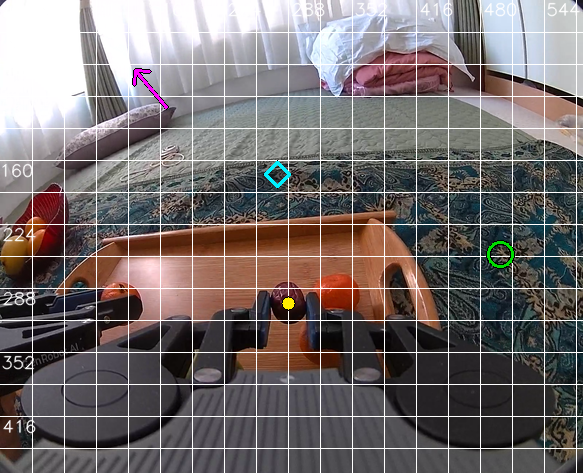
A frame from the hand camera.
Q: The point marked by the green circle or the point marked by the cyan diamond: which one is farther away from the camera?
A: point marked by the cyan diamond
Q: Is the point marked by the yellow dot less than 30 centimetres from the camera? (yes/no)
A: yes
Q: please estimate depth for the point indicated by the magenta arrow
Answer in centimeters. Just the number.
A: 127.2
